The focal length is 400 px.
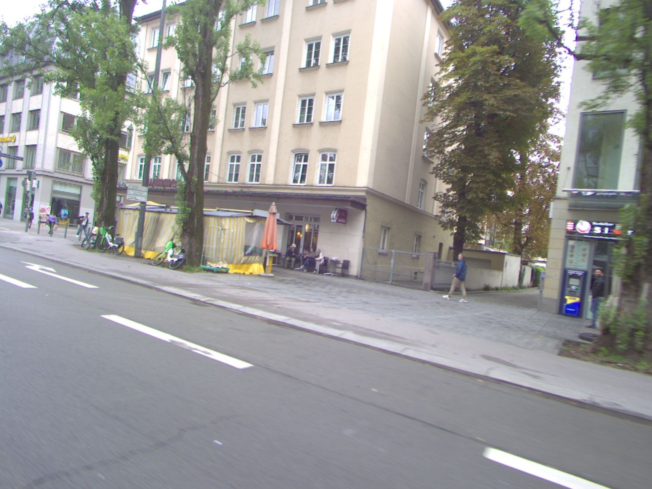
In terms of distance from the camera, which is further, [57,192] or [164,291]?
[57,192]

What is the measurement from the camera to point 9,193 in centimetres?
4483

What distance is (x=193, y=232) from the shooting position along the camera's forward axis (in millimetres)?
15537

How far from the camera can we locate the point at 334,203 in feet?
61.1

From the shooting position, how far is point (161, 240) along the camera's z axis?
1715 cm

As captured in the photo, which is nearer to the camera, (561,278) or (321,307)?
(321,307)

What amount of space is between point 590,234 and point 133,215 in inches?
755

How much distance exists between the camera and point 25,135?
42.3 m

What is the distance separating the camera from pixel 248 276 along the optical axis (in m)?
14.8

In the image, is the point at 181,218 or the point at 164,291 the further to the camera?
the point at 181,218

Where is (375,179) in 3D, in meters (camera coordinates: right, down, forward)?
(2.44, -3.09, 19.85)

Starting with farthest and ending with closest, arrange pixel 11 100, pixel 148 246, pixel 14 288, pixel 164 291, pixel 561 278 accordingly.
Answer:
pixel 11 100 > pixel 148 246 > pixel 561 278 > pixel 164 291 > pixel 14 288

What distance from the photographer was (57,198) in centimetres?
4566

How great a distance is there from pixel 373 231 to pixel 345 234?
5.07 ft

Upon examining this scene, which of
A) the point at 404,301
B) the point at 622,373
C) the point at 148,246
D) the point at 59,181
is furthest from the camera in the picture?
the point at 59,181

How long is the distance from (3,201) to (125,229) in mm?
35554

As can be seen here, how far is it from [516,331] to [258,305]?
627 cm

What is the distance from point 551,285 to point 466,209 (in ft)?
19.4

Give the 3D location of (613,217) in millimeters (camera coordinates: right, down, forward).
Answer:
(10045, -918, 13579)

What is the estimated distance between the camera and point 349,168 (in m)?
20.0

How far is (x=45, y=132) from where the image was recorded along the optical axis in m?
39.5

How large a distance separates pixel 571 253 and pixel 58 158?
4452 cm

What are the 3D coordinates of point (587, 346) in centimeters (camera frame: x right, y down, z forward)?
(584, 219, 863)
